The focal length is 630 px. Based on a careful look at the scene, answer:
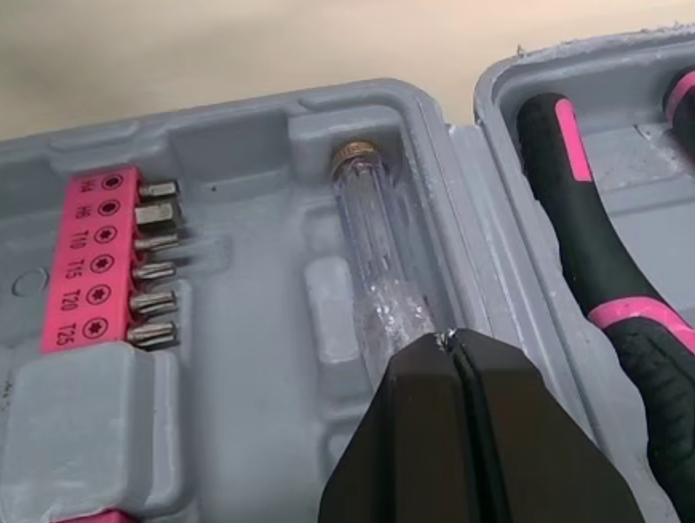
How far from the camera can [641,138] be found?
0.476 feet

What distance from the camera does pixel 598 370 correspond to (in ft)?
0.338

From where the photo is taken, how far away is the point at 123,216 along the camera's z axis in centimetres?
13.5

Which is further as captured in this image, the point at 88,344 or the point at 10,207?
the point at 10,207

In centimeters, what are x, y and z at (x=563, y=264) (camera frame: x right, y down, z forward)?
(4.1, 0.1, 11.9)

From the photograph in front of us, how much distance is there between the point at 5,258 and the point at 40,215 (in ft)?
0.042

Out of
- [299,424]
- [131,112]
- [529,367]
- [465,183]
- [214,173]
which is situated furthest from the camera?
[131,112]

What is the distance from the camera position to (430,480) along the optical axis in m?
0.061

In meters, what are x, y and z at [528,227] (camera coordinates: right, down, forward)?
(0.035, -0.006, 0.122)

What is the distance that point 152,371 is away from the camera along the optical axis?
0.113 metres

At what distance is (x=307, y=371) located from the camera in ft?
0.380

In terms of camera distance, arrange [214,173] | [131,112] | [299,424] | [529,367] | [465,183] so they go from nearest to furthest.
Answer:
[529,367] < [299,424] < [465,183] < [214,173] < [131,112]

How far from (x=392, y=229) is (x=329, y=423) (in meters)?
0.043

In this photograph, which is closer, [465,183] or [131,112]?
[465,183]

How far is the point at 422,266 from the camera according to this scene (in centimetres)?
12.3

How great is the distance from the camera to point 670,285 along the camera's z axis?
0.119 m

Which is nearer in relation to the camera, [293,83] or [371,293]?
[371,293]

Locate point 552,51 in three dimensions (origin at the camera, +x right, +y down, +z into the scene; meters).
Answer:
(0.048, -0.049, 0.148)

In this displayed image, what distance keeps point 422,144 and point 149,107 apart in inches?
3.37

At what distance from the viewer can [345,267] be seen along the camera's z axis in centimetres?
12.7

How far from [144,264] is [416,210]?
0.056 m

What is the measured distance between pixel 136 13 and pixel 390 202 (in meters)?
0.128
